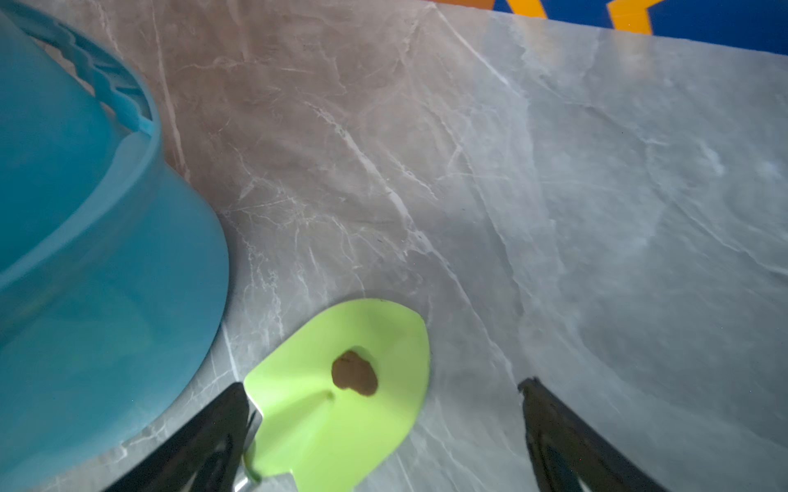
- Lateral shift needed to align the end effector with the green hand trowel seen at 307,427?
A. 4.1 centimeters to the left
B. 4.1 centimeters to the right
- A.
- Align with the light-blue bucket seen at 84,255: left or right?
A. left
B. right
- A.
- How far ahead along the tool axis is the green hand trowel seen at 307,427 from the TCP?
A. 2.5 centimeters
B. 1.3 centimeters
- A.
